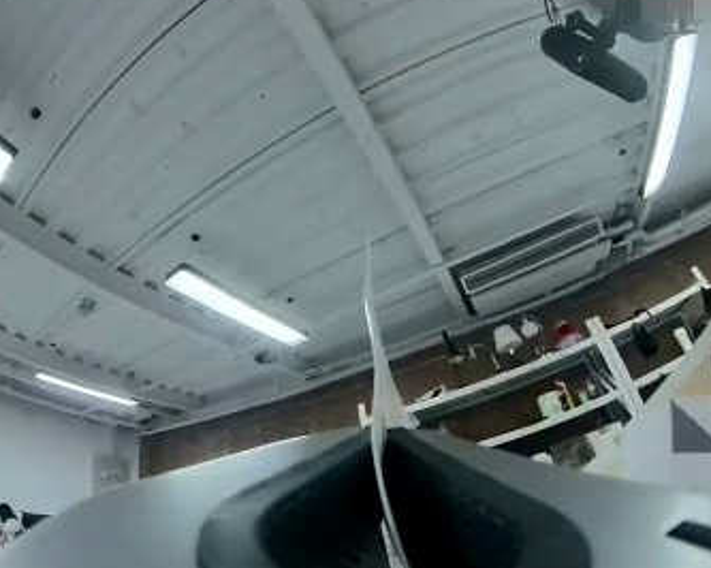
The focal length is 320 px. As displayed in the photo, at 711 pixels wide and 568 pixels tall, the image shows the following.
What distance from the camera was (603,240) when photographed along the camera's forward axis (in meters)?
2.195

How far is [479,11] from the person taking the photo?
3.505 feet

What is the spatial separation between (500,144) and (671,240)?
2209 mm

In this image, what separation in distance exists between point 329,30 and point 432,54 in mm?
472

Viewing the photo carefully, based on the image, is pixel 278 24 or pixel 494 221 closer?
pixel 278 24

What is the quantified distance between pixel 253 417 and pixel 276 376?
23.68 inches

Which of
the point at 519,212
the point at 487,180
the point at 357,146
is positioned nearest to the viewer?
the point at 357,146

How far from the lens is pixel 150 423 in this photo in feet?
14.727

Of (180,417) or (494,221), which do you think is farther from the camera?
(180,417)

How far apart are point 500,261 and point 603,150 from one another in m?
1.134

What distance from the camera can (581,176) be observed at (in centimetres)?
202.9

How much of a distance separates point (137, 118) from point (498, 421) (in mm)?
3207

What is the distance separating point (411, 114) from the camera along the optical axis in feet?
4.845

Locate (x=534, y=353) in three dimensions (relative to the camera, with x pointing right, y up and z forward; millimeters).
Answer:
(1347, -538, 2206)

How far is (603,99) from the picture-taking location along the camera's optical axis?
1479mm

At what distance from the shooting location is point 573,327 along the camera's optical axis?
211.8cm

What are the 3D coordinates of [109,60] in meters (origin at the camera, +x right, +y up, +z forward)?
(-1.032, 0.906, 0.979)

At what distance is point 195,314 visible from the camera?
8.414 ft

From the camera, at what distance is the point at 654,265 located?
229.7 centimetres

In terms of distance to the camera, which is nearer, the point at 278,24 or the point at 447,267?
the point at 278,24

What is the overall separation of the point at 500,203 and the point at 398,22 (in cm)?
147.2

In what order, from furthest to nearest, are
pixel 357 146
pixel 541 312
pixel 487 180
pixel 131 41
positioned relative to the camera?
pixel 541 312 > pixel 487 180 > pixel 357 146 > pixel 131 41

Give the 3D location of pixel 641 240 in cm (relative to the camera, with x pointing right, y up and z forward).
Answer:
(255.3, 36.8, 225.8)
